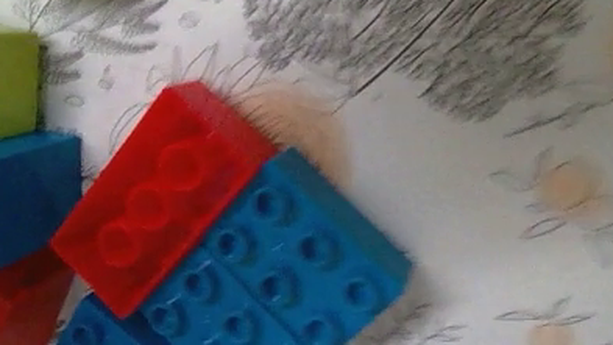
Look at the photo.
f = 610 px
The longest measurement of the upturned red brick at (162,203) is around 0.07 m.
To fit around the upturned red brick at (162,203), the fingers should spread 0.03 m.
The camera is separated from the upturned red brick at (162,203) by 0.16 m.
